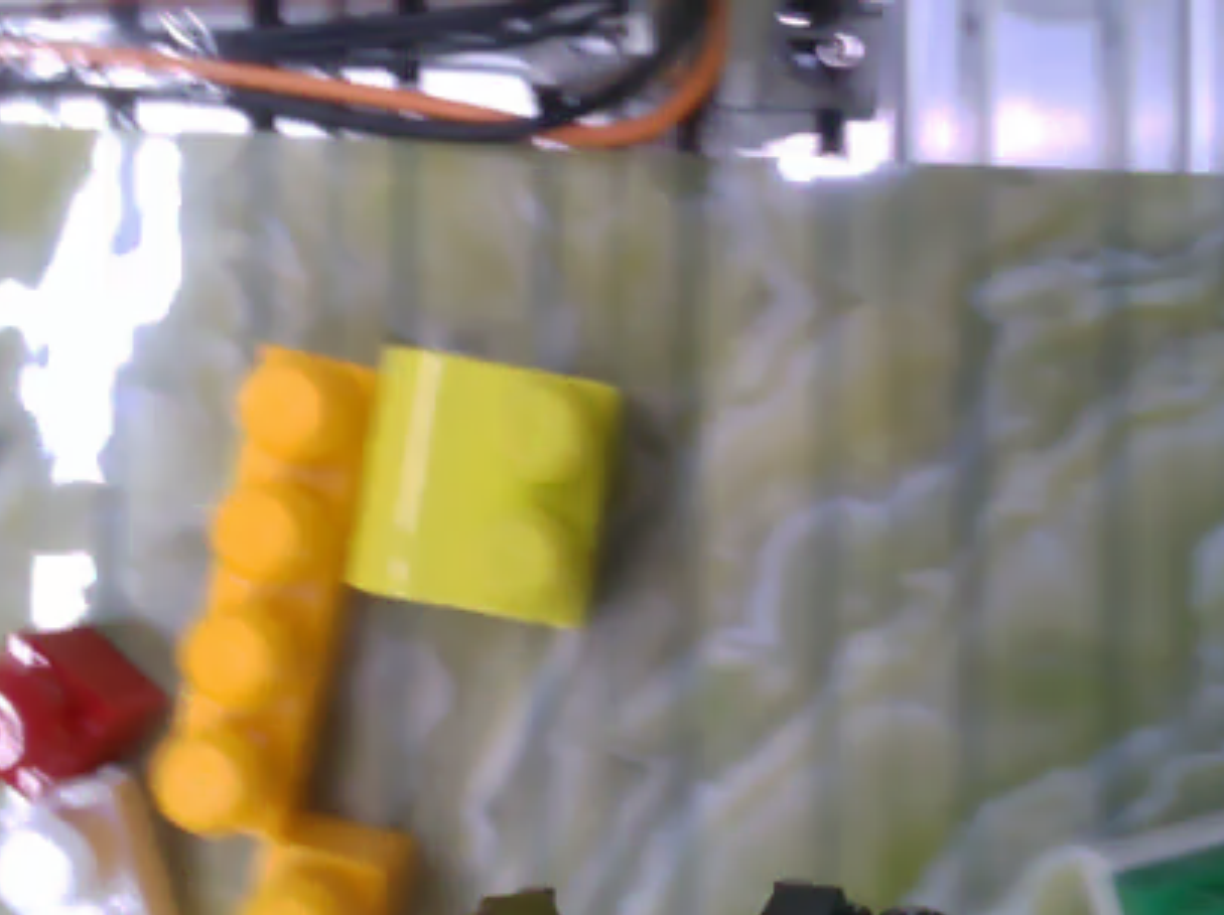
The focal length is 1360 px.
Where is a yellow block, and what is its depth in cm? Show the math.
Position in the image: (491, 451)
Edges: (464, 607), (505, 366)
Size in the image = sqrt((505 - 464)**2 + (607 - 366)**2) = 244 px
Real size ~ 6.1 cm
Distance = focal length * real size / size in the image = 1360 * 6.1 / 244 = 34.0 cm
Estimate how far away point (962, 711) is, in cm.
37.7
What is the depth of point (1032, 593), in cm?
37.8
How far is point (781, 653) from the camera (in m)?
0.378
